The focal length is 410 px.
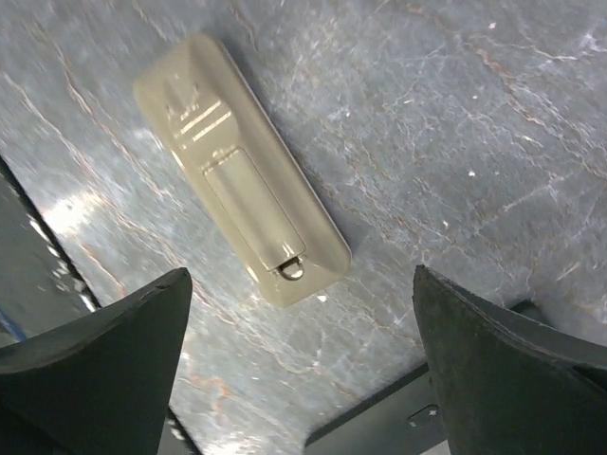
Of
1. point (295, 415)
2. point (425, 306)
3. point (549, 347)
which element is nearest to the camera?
point (549, 347)

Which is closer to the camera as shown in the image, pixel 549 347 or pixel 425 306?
pixel 549 347

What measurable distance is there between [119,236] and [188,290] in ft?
0.351

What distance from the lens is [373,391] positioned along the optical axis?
22.7cm

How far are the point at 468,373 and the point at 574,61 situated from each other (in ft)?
0.484

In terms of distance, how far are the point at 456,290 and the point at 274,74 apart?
0.438 feet

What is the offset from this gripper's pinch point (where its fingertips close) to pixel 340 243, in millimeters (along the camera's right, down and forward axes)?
(19, -10, 48)

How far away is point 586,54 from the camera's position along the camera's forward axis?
0.169m

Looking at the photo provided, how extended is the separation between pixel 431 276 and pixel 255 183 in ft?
0.299

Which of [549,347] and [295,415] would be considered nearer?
[549,347]

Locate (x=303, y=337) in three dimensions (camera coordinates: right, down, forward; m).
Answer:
(0.000, 0.061, 0.227)

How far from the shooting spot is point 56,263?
9.60 inches

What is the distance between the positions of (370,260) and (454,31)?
0.111 metres

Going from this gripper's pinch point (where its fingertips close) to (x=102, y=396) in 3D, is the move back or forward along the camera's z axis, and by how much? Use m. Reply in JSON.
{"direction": "back", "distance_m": 0.065}

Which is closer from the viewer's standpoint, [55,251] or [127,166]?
[127,166]

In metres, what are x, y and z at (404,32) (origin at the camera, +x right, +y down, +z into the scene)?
(0.044, -0.086, 0.180)

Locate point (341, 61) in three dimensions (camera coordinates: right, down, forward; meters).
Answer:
(0.018, -0.076, 0.187)

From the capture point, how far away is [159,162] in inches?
8.52

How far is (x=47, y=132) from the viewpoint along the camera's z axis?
0.224m

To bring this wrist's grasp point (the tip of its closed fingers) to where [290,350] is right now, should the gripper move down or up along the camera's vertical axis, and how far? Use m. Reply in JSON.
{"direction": "down", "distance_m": 0.052}

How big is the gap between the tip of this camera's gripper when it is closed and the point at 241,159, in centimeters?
6.5

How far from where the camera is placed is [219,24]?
19.3 centimetres

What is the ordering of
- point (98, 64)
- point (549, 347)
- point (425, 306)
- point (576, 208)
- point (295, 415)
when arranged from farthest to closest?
point (295, 415), point (98, 64), point (576, 208), point (425, 306), point (549, 347)

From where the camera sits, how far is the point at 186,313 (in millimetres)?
143

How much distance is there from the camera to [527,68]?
174 millimetres

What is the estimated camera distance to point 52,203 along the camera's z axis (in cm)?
23.5

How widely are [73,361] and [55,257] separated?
200 millimetres
